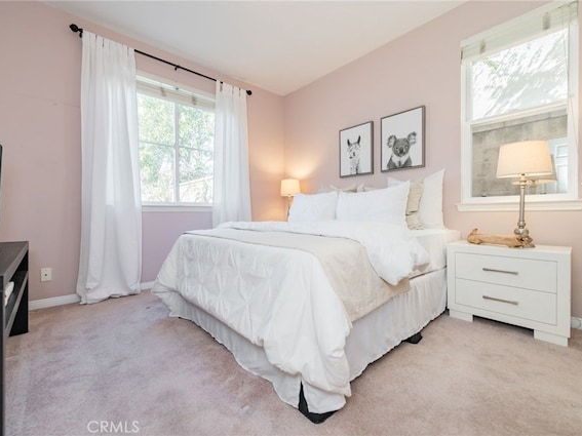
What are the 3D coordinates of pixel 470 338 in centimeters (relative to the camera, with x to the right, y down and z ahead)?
(113, 76, 168)

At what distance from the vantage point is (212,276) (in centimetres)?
161

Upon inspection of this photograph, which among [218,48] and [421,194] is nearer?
[421,194]

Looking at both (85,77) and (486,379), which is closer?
(486,379)

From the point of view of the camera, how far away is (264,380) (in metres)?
1.29

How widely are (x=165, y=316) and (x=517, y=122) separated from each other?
10.3 feet

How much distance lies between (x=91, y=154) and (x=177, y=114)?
3.40 feet

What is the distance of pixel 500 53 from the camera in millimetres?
2194

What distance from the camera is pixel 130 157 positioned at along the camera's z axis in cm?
266

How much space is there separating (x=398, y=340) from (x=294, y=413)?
2.52 ft

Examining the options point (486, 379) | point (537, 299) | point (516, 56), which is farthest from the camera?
point (516, 56)

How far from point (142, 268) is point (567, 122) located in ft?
12.6

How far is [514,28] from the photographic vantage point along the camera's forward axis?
208 cm

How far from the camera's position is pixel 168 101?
3.07 meters

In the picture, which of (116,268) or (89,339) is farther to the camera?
(116,268)

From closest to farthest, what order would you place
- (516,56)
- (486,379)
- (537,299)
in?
(486,379) < (537,299) < (516,56)

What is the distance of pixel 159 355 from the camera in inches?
60.1

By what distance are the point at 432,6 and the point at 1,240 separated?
4080 mm

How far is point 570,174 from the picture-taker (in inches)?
72.4

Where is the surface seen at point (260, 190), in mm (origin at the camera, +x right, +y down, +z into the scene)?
(-446, -401, 3911)

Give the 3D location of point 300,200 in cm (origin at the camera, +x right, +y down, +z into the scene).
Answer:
(10, -19, 299)

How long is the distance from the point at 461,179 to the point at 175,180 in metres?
2.96

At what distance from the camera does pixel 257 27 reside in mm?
2613
